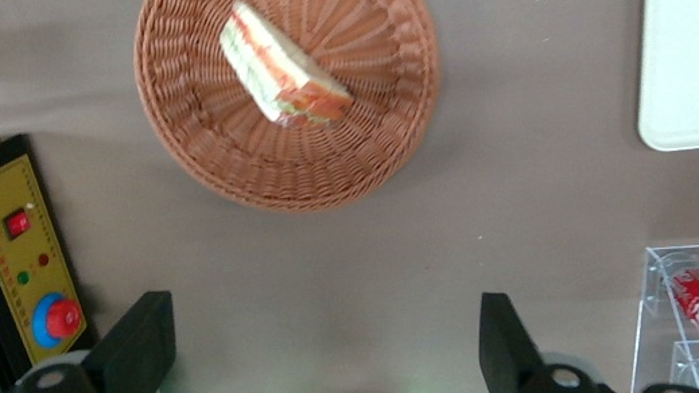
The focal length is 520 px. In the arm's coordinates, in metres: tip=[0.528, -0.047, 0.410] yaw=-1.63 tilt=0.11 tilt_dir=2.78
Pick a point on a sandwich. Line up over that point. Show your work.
Sandwich: at (283, 66)
Where the gripper would land: (368, 80)
Gap right in the picture ≈ -0.070 m
Gap up in the picture ≈ 0.029 m
Picture right, in the arm's axes = (cos(yaw), sin(yaw)) = (cos(-1.63), sin(-1.63)) = (-0.059, -0.998)
Picture up, in the arm's axes = (-sin(yaw), cos(yaw)) = (0.998, -0.059)
Move = gap right × picture right + gap up × picture up = -0.070 × (-0.059, -0.998) + 0.029 × (0.998, -0.059) = (0.033, 0.068) m
Target = tip + move = (0.528, -0.047) + (0.033, 0.068) = (0.561, 0.021) m
Length of the move = √(0.033² + 0.068²) = 0.076 m
Lined up to begin with (within 0.02 m)? 0.076 ≥ 0.02, so no
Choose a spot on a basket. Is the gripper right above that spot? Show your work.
Basket: at (193, 133)
Where the gripper would land: (368, 80)
Gap right in the picture ≈ -0.184 m
Gap up in the picture ≈ -0.053 m
Picture right, in the arm's axes = (cos(yaw), sin(yaw)) = (cos(-1.63), sin(-1.63)) = (-0.059, -0.998)
Picture up, in the arm's axes = (-sin(yaw), cos(yaw)) = (0.998, -0.059)
Move = gap right × picture right + gap up × picture up = -0.184 × (-0.059, -0.998) + (-0.053) × (0.998, -0.059) = (-0.042, 0.187) m
Target = tip + move = (0.528, -0.047) + (-0.042, 0.187) = (0.486, 0.140) m
Length of the move = √((-0.042)² + 0.187²) = 0.192 m
Lined up (within 0.02 m)? 0.192 ≥ 0.02, so no
